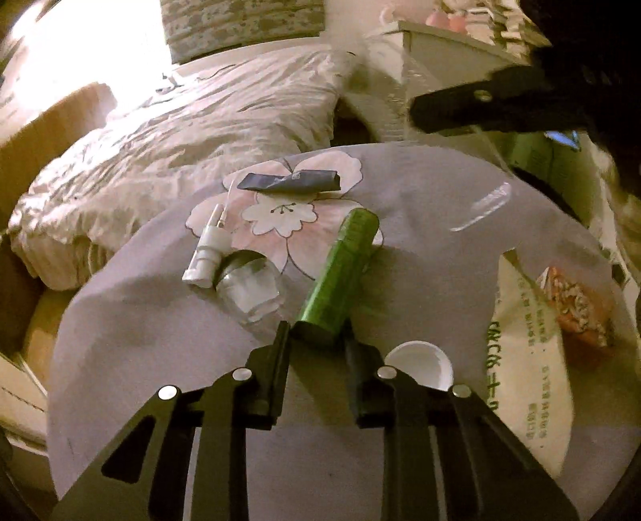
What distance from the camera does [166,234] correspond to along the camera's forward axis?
18.0 centimetres

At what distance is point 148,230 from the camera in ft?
0.616

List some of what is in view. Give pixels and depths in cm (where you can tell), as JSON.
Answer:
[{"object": "white spray nozzle", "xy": [208, 249], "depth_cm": 15.6}, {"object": "green tube", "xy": [341, 268], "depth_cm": 12.3}, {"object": "clear glass jar", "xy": [250, 289]}, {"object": "orange snack packet", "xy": [580, 308]}, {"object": "dark flattened wrapper", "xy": [289, 181], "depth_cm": 19.7}, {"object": "white cap", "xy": [421, 362], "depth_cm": 10.4}]

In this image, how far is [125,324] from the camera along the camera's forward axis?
12.8 cm

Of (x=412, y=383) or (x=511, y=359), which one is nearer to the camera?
(x=412, y=383)

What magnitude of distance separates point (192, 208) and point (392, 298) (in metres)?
0.184

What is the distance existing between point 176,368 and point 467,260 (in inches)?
7.85

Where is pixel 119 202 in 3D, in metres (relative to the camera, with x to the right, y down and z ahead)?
(-0.377, -0.126, 0.353)

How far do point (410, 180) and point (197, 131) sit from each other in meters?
0.552

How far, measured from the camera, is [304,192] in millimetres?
194

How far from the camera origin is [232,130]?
46.8 cm

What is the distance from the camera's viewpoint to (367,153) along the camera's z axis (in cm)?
23.1

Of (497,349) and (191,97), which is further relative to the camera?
(191,97)

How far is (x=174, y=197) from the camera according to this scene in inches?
13.92

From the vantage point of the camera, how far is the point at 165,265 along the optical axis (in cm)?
15.9

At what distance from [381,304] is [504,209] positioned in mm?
157

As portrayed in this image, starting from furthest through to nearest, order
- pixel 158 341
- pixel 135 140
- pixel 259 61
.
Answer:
pixel 259 61 → pixel 135 140 → pixel 158 341

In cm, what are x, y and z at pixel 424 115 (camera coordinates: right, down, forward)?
(5.0, -7.0, 9.0)
